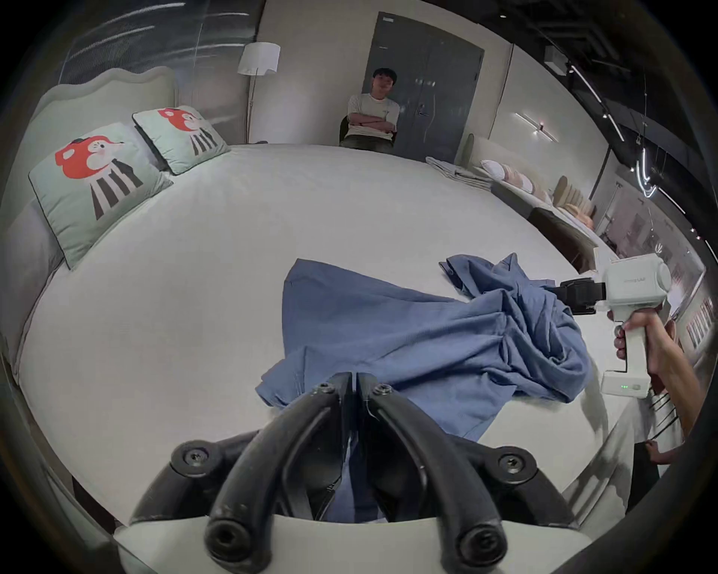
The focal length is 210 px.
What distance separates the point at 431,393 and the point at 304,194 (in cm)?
44.3

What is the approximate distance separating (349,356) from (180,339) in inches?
6.70

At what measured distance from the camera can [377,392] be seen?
0.084 meters

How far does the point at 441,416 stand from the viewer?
142 mm

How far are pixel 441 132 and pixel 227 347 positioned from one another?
316.7cm

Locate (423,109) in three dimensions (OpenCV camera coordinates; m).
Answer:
(0.805, -2.231, 1.982)

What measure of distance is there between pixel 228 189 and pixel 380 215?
1.233 ft

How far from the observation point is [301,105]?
179.0cm

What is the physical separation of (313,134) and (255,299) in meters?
2.634

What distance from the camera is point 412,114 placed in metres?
2.032

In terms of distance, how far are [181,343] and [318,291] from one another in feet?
0.517

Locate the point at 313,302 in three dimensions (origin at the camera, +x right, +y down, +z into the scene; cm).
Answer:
(-4.8, 1.7, 21.9)

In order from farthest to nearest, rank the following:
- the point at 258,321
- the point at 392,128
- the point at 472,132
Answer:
the point at 472,132, the point at 392,128, the point at 258,321

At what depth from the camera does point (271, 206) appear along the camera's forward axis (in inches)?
14.68

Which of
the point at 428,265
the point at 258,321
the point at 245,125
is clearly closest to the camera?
the point at 258,321

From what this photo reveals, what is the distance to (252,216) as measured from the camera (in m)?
0.337

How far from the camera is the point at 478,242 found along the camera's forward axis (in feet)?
1.355

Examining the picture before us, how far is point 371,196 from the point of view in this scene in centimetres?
48.6

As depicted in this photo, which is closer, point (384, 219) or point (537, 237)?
point (384, 219)

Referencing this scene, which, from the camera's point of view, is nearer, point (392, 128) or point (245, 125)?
point (392, 128)

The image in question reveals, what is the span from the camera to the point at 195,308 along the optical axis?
18.7 cm

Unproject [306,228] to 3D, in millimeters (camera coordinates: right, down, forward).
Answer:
(-87, -93, 328)

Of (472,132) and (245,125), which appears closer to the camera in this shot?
(245,125)
